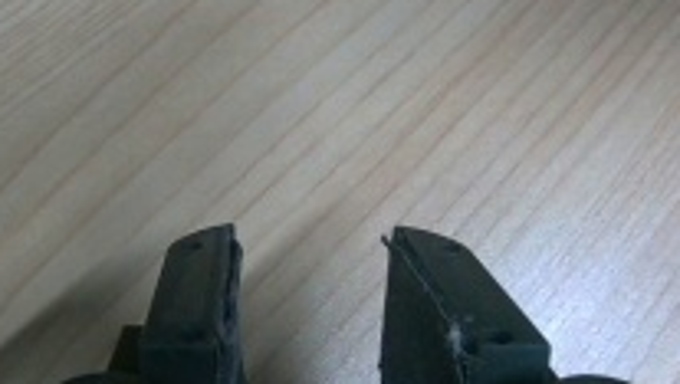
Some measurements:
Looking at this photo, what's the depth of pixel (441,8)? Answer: I'd estimate 6 inches.
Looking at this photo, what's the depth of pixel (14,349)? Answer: I'd estimate 4 inches.
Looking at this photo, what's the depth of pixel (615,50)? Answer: I'd estimate 7 inches.
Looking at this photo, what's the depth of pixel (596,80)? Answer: I'd estimate 6 inches.
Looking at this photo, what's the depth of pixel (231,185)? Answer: I'd estimate 5 inches.
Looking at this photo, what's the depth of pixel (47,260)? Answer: I'd estimate 5 inches.
